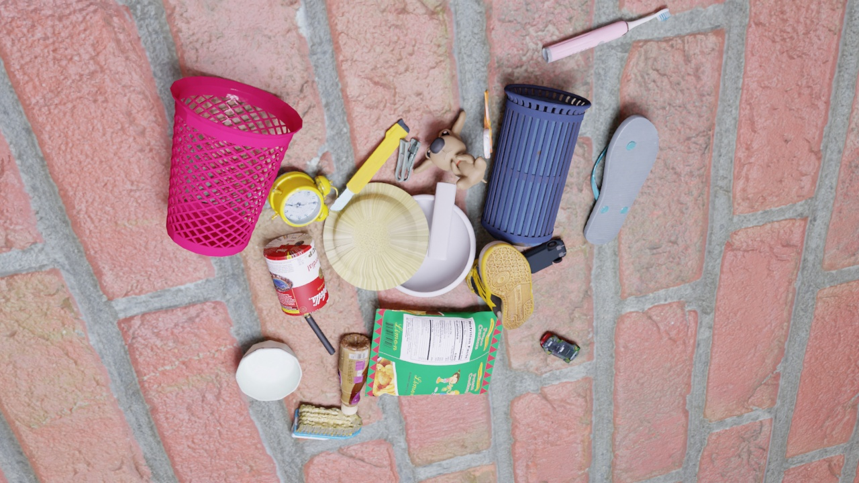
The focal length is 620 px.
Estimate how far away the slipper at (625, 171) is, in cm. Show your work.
Edges: (647, 119), (586, 239)
True size across the view: about 24.9 cm
Apparent size = sqrt((647 - 586)^2 + (239 - 119)^2) = 135 px
Depth = focal length * true size / apparent size = 620 * 24.9 / 135 = 114.4 cm
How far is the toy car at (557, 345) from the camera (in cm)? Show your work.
Edges: (540, 338), (577, 356)
True size across the view: about 8.4 cm
Apparent size = sqrt((577 - 540)^2 + (356 - 338)^2) = 41 px
Depth = focal length * true size / apparent size = 620 * 8.4 / 41 = 127.0 cm
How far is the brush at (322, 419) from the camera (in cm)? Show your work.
Edges: (293, 420), (361, 427)
True size across the view: about 13.7 cm
Apparent size = sqrt((361 - 293)^2 + (427 - 420)^2) = 68 px
Depth = focal length * true size / apparent size = 620 * 13.7 / 68 = 124.9 cm
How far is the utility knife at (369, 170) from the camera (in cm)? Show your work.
Edges: (405, 123), (334, 211)
True size across the view: about 18.9 cm
Apparent size = sqrt((405 - 334)^2 + (211 - 123)^2) = 113 px
Depth = focal length * true size / apparent size = 620 * 18.9 / 113 = 103.7 cm
